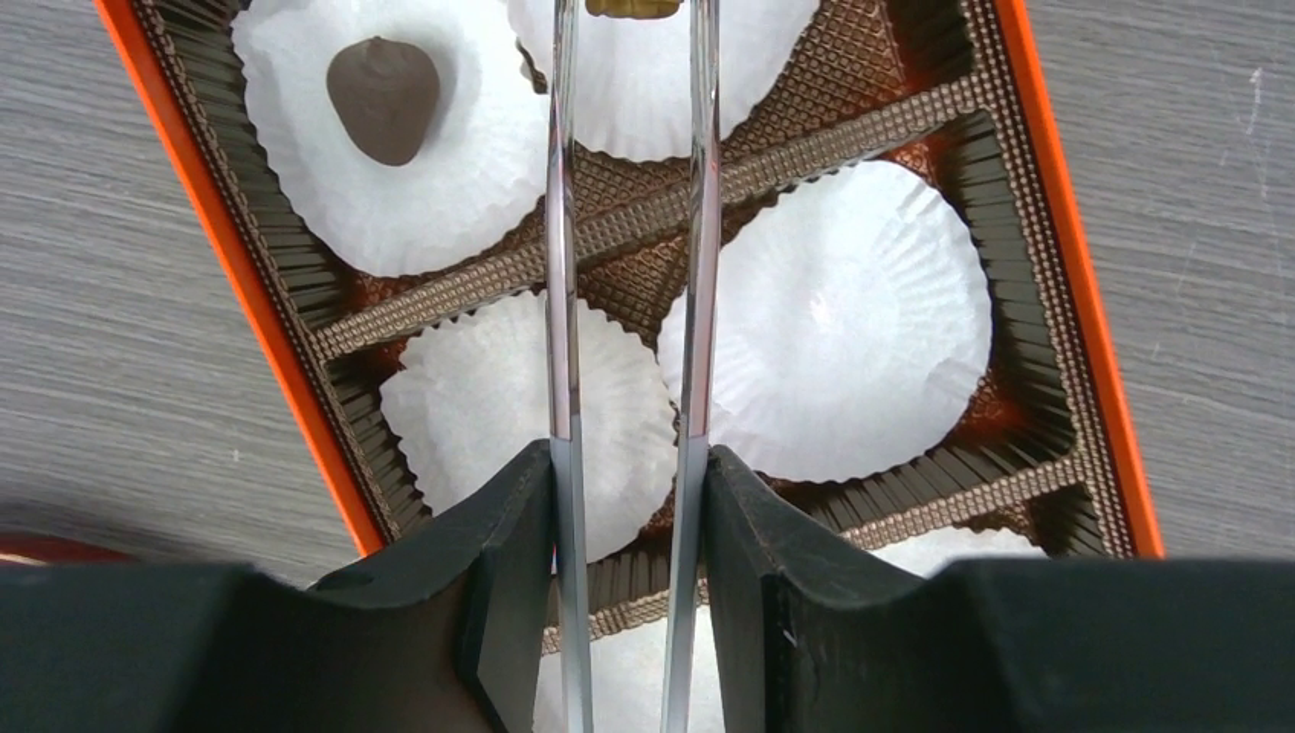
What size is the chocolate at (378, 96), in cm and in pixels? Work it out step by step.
Physical span ≈ 3.2 cm
Edge pixels: (360, 149), (399, 41)
Apparent span = sqrt((399 - 360)^2 + (149 - 41)^2) = 115 px
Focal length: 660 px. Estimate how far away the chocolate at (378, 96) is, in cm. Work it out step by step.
Distance from the camera = focal length * physical span / apparent span = 660 * 3.2 / 115 = 18.4 cm
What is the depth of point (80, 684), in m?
0.030
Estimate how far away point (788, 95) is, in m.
0.198
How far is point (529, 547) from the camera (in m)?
0.104
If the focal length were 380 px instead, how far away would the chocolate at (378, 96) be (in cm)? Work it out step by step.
Distance from the camera = focal length * physical span / apparent span = 380 * 3.2 / 115 = 10.6 cm
